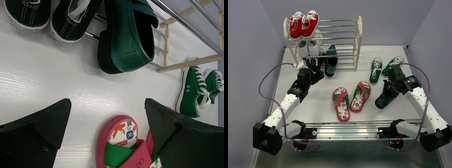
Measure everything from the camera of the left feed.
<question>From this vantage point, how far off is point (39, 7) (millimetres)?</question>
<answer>191 millimetres</answer>
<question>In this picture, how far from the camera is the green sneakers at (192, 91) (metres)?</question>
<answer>0.472 metres</answer>
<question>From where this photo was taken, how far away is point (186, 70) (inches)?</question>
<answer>20.7 inches</answer>
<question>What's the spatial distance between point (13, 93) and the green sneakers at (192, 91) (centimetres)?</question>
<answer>51.0 centimetres</answer>
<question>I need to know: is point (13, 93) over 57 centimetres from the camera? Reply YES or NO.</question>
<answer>NO</answer>
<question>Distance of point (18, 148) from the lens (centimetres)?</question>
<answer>6.9 centimetres</answer>
